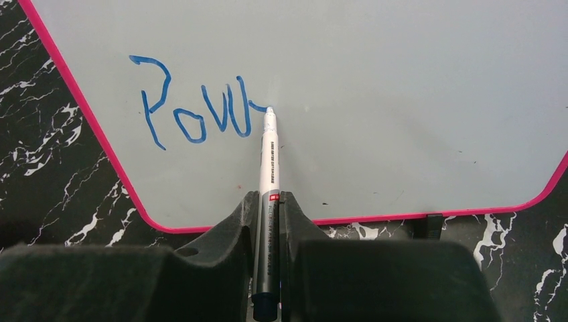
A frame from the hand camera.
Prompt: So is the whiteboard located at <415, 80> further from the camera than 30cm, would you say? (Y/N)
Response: N

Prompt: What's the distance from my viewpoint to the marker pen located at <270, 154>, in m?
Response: 0.156m

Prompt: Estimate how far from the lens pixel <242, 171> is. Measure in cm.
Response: 21.9cm

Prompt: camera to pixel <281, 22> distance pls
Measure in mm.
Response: 163mm

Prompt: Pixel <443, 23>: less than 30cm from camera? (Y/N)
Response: Y

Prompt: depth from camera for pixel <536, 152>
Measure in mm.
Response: 211mm

